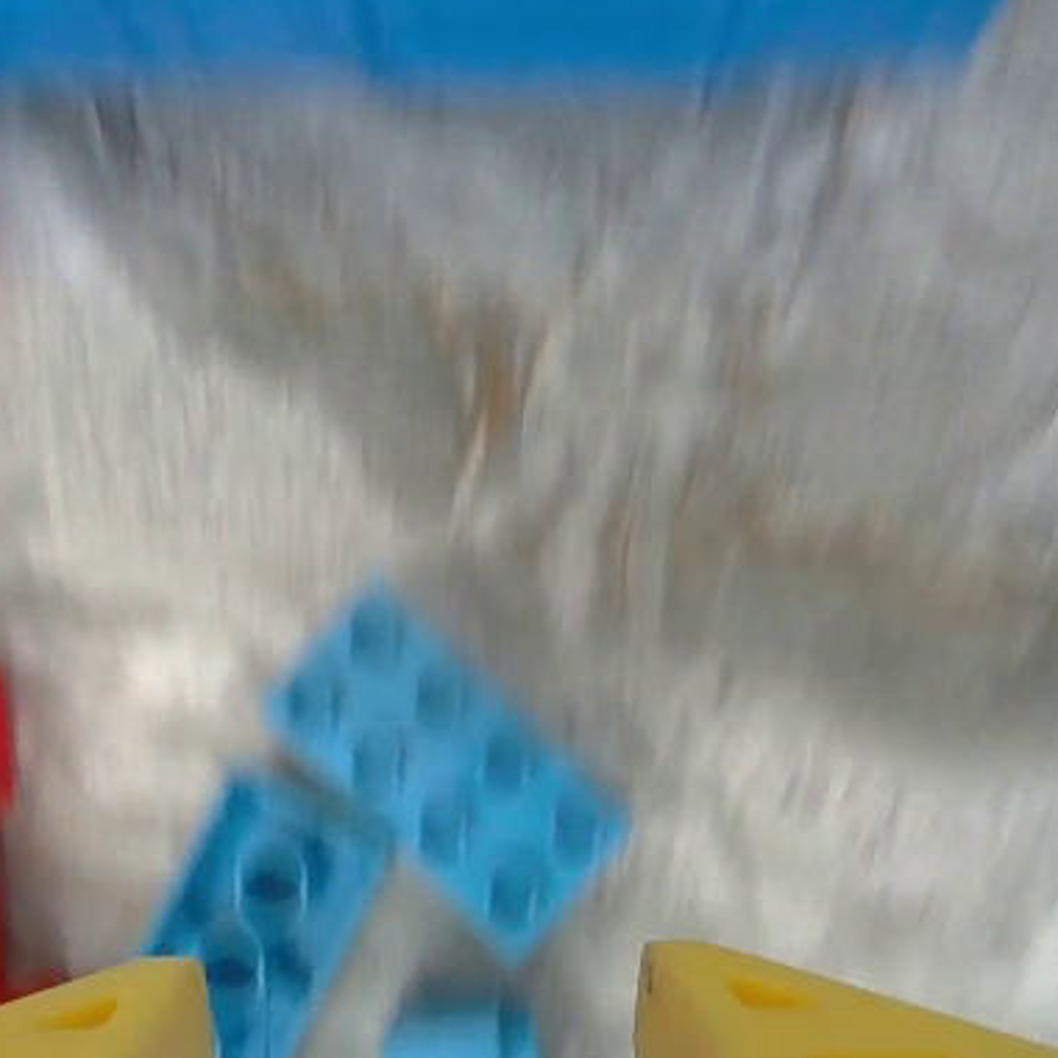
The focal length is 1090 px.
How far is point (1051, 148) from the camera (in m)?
0.217
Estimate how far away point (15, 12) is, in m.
0.196
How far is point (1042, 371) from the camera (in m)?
0.210
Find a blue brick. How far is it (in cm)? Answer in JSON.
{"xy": [391, 719], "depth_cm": 19.3}
